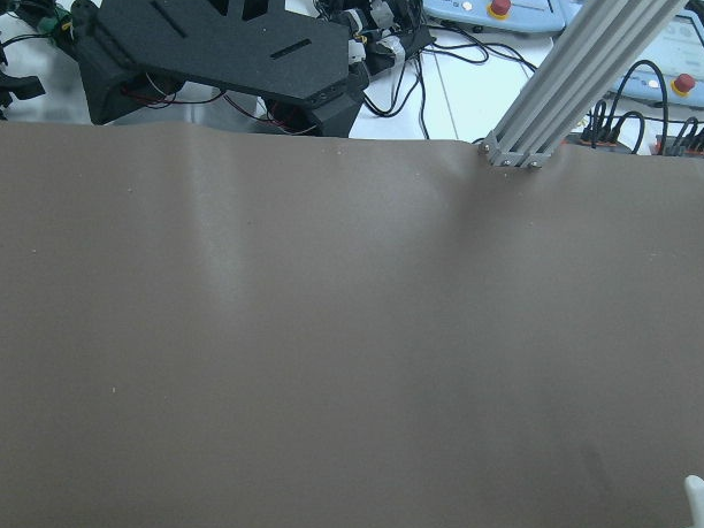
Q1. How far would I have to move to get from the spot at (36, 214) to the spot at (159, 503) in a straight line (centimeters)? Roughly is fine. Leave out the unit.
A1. 25

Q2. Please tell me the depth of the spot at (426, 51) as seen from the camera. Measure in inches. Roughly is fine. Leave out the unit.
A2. 31

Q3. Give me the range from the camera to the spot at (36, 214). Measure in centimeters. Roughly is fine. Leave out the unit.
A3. 43

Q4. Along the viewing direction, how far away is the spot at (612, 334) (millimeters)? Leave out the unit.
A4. 517

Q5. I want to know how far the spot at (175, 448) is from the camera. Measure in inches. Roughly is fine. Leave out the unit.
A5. 15

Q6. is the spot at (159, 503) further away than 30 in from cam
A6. no

